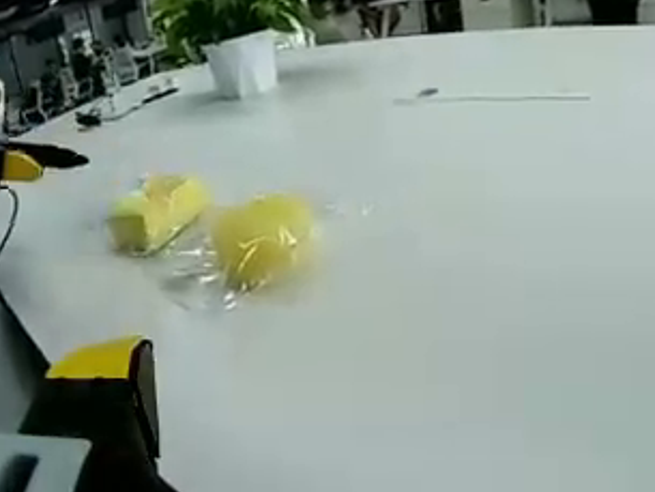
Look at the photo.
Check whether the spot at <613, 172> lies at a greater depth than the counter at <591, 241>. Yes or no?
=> Yes
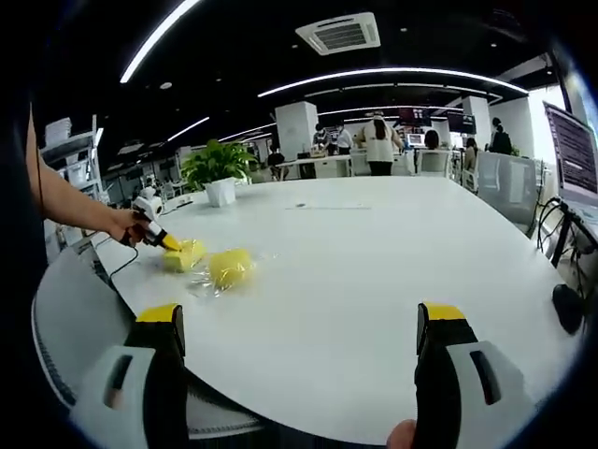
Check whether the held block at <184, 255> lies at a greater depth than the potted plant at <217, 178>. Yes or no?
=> No
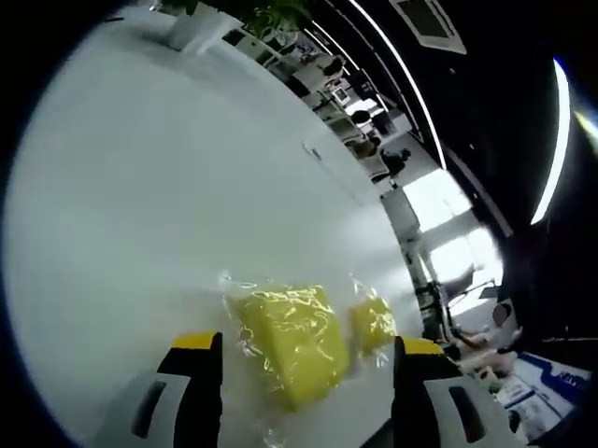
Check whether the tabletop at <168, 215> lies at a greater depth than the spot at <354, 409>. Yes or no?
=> No
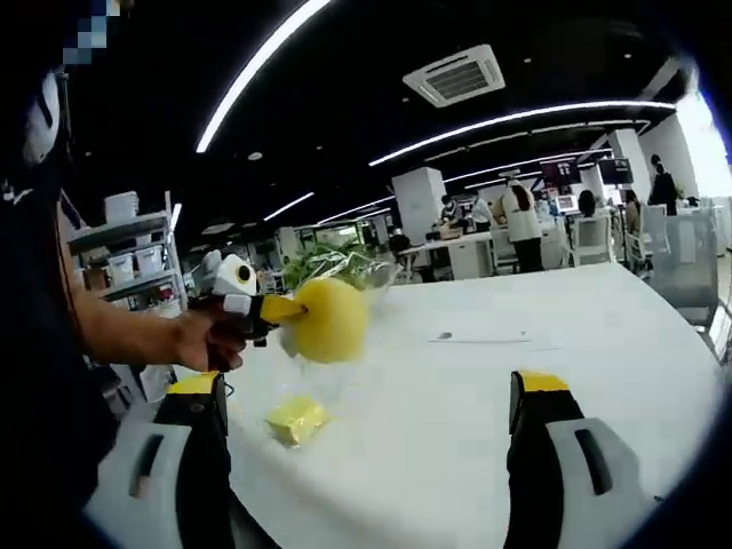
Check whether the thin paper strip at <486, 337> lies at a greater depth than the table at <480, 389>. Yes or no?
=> Yes
